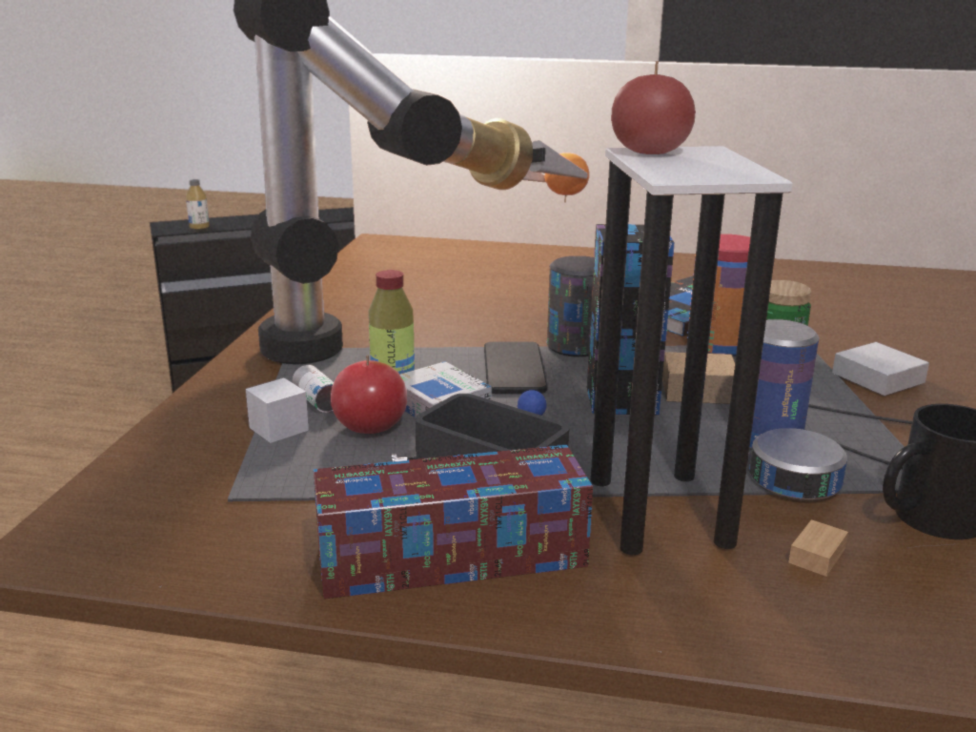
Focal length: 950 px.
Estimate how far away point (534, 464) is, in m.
0.776
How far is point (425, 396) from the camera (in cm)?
99.6
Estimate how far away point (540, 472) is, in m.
0.764
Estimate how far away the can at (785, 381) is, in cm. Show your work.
Actual size ≈ 10.5 cm
Edge pixels: (779, 428), (793, 321)
Size in the image = sqrt((793 - 779)^2 + (428 - 321)^2) = 108 px
Depth = focal length * actual size / size in the image = 950 * 10.5 / 108 = 92.4 cm
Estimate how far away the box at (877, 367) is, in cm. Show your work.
Actual size ≈ 9.4 cm
Edge pixels: (838, 352), (918, 383)
Size in the image = sqrt((918 - 838)^2 + (383 - 352)^2) = 86 px
Depth = focal length * actual size / size in the image = 950 * 9.4 / 86 = 103.8 cm
